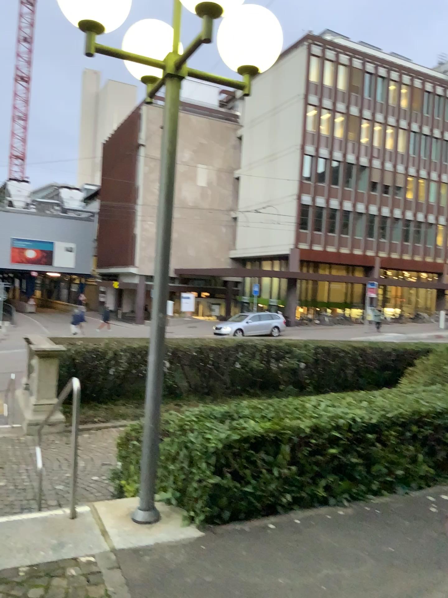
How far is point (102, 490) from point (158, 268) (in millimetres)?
1904

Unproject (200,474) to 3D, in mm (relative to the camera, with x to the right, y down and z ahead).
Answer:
(-168, 1358, 3715)

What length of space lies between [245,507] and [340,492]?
0.93 metres

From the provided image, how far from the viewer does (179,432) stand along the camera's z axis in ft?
13.8

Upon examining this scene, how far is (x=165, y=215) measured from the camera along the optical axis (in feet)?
11.5

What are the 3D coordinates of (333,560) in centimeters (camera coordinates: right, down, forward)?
(71, 173, 320)

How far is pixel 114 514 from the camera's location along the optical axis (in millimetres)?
3584

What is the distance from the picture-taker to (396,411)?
4551 mm

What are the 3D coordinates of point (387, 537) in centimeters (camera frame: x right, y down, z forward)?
(119, 177, 359)

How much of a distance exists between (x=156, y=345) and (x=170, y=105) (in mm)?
1720

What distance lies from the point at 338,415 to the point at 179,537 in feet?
5.70

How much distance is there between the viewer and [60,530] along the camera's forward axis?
3.30 meters

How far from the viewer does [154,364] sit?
346 centimetres

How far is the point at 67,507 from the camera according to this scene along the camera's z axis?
3.65m

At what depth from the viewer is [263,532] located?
3.49 m

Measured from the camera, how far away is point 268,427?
156 inches
